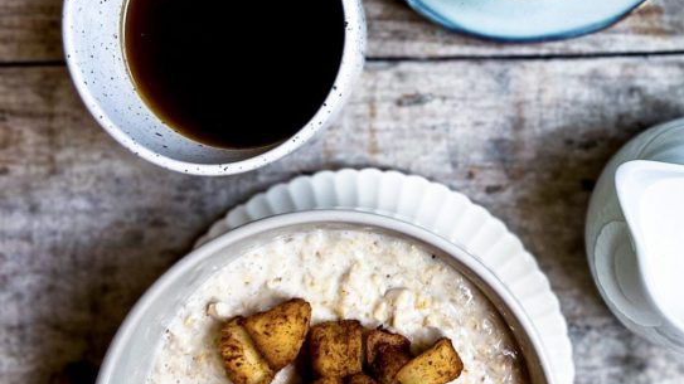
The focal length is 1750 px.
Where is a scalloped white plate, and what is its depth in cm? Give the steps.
Position in the image: (430, 219)
Edges: (280, 183), (561, 311)
Size in the image = √((561 − 280)² + (311 − 183)²) = 309 px
True size ≈ 11.6 cm
Depth = focal length × true size / size in the image = 1750 × 11.6 / 309 = 65.7 cm
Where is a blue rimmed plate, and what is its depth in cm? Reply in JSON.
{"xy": [490, 6], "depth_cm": 65.5}
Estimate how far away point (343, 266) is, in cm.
61.4
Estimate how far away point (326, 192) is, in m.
0.660
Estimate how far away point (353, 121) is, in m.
0.681
